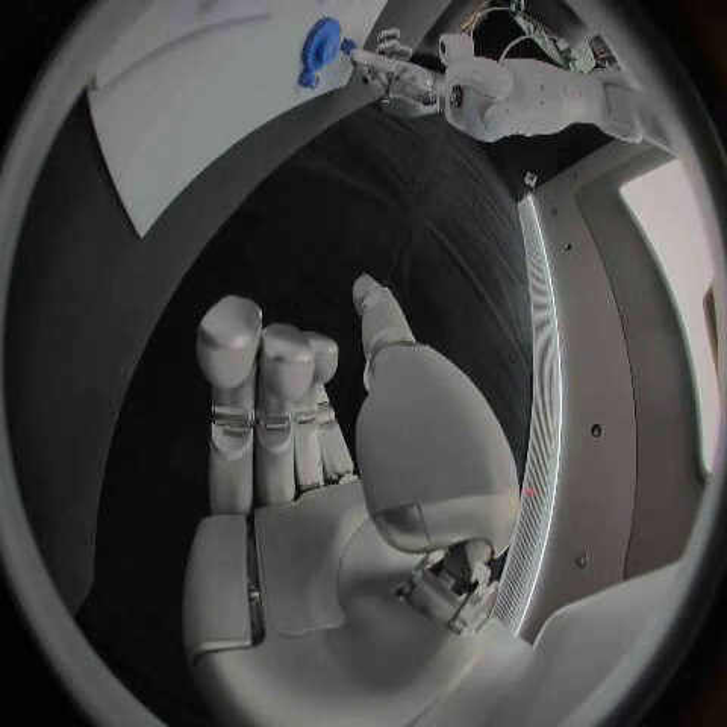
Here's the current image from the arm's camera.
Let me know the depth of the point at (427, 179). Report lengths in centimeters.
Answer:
Roughly 97.1 cm
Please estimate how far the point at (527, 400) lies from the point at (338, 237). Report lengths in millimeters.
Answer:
Roughly 1404 mm
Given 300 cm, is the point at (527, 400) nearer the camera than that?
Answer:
Yes
